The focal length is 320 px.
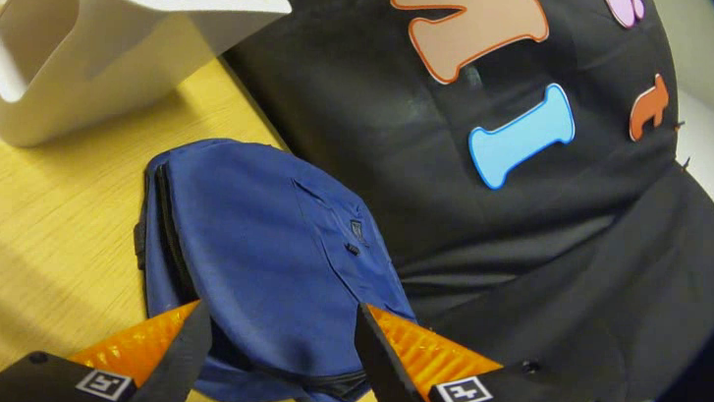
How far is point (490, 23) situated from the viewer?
48.0cm

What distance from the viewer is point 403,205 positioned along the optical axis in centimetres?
71.6

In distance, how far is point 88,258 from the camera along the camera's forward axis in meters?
0.155

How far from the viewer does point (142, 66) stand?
15.5cm

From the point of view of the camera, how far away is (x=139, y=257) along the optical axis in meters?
0.193

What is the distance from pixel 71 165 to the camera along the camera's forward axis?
0.532 feet

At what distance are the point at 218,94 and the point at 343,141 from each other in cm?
26.9

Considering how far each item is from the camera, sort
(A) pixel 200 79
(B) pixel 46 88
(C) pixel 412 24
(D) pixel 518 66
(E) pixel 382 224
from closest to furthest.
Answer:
(B) pixel 46 88, (A) pixel 200 79, (C) pixel 412 24, (D) pixel 518 66, (E) pixel 382 224

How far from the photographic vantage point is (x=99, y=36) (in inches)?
3.49

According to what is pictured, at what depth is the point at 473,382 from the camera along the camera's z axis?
75 millimetres

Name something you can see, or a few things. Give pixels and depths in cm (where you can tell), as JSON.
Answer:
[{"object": "bookshelf", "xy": [107, 12], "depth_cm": 7.7}, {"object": "schoolbag", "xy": [265, 258]}]

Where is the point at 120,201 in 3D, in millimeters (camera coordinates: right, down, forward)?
(-187, 4, 201)

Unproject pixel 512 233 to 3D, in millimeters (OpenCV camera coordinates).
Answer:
(429, 105, 789)

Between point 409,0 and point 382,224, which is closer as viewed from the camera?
point 409,0

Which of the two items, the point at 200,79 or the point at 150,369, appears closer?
the point at 150,369

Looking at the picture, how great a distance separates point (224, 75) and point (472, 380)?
1.963 ft

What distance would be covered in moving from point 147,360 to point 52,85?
0.539 ft

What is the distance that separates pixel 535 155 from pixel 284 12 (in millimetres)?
662
